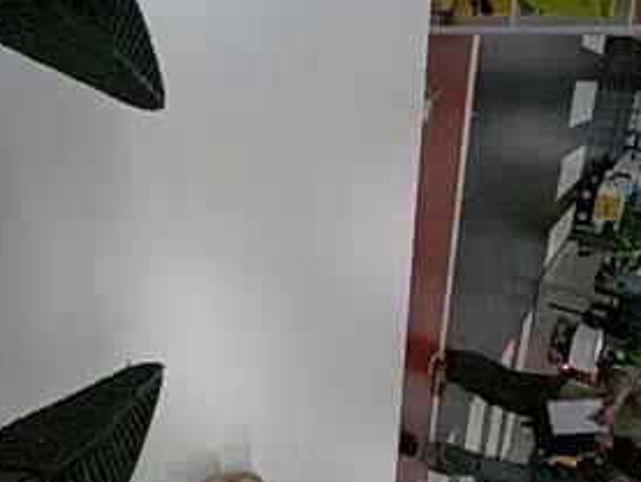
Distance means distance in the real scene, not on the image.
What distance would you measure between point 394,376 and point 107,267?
1.433 feet

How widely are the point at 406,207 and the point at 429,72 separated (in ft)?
7.063

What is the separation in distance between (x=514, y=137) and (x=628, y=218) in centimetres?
448.7

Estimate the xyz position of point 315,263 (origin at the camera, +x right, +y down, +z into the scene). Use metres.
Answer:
(-0.003, 0.019, 0.436)

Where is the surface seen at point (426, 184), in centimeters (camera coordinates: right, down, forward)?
(59.3, -31.5, 274.1)

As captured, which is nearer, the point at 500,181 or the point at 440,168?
the point at 440,168

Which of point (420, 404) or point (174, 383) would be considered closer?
point (174, 383)

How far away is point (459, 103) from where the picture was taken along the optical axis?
2873 mm

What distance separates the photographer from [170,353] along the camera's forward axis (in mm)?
326

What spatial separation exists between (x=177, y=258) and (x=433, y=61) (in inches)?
96.90

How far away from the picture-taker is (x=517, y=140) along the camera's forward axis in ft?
12.952

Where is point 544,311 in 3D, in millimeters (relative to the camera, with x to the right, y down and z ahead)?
(3002, 946, 6463)

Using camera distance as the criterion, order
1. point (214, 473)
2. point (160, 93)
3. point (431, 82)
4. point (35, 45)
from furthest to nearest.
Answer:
point (431, 82) > point (214, 473) > point (160, 93) > point (35, 45)

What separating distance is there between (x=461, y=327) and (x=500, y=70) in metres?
1.883

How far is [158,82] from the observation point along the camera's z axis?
0.595 ft

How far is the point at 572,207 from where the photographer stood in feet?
21.886

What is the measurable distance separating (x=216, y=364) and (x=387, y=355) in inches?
11.27

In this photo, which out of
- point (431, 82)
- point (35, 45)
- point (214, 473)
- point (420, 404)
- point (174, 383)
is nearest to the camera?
point (35, 45)

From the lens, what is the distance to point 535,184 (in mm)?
4707

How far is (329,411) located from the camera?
51.4cm

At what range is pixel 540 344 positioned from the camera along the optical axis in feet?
22.084

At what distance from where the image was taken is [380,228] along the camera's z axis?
0.520 meters

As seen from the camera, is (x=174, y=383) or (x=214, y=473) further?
(x=214, y=473)
